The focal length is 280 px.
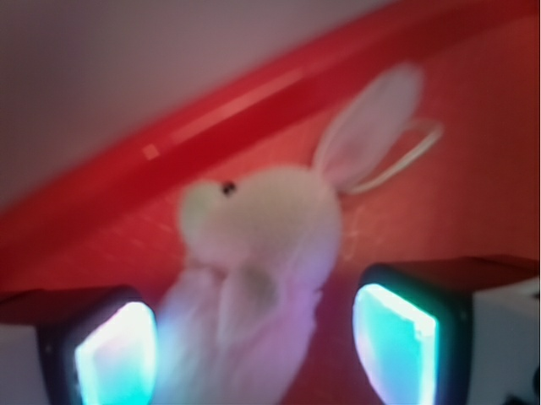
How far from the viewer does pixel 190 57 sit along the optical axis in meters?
0.110

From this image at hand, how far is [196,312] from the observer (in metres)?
0.088

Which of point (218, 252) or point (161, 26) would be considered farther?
point (161, 26)

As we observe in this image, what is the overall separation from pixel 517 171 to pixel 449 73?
45 millimetres

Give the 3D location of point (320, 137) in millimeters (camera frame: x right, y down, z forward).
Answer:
(24, -25, 103)

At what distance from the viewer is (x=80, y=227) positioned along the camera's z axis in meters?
0.106

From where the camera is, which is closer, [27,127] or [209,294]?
[209,294]

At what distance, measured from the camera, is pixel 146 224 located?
0.340 ft

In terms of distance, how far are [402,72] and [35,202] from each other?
0.155 meters

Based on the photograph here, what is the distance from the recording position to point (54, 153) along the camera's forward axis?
0.110 metres

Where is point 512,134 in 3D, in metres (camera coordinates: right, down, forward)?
(0.097, -0.027, 0.097)

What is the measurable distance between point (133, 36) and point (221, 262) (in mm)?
103

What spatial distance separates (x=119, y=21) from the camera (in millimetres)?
115

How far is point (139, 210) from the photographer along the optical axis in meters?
0.105

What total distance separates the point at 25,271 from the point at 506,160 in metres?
0.192

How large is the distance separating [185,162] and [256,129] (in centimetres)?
2.9

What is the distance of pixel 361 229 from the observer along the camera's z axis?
0.097m

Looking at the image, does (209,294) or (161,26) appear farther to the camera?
(161,26)

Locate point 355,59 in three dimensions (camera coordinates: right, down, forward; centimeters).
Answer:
(3.7, -5.6, 10.2)

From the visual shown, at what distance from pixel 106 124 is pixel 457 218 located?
0.138 meters

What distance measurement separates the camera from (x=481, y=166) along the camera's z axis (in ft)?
0.316
